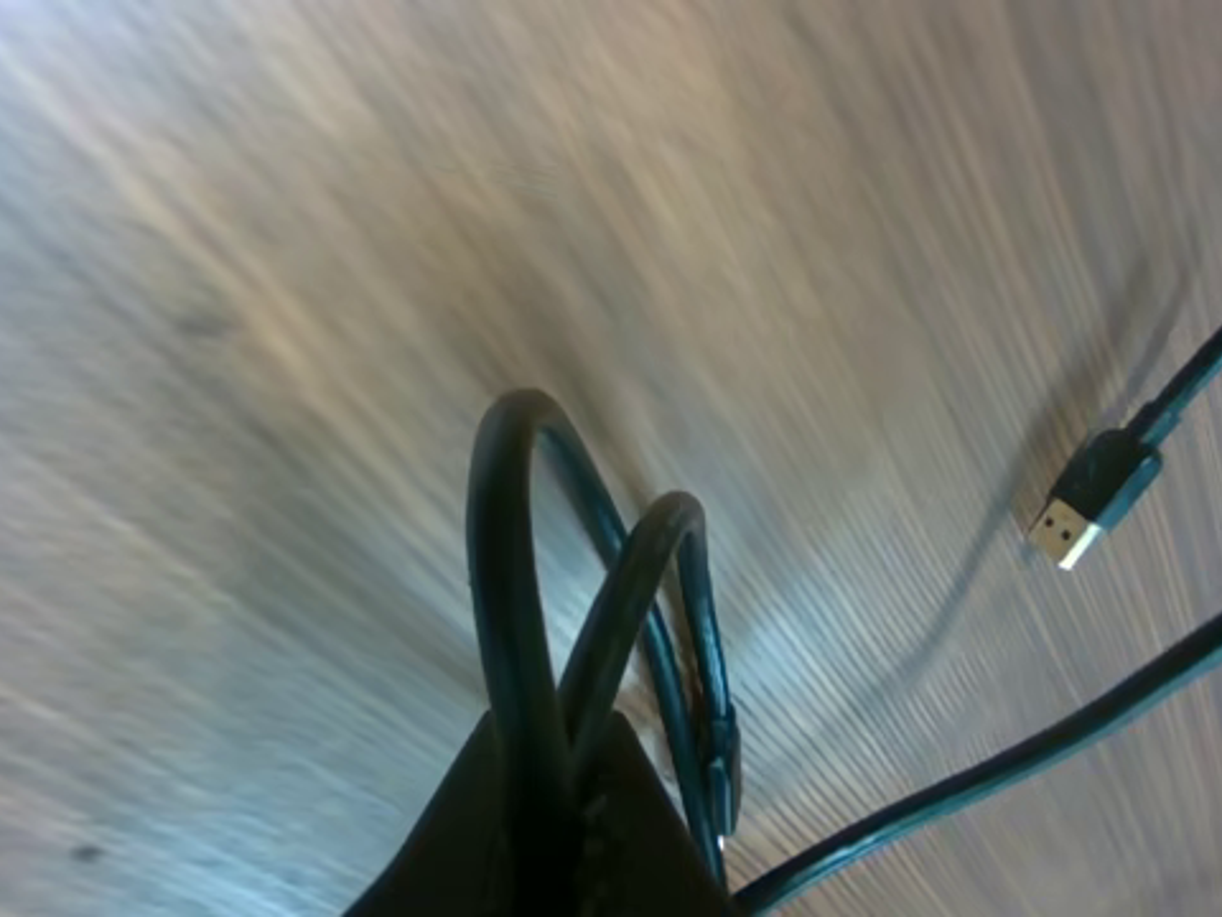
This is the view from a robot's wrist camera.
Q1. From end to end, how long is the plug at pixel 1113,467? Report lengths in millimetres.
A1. Approximately 33 millimetres

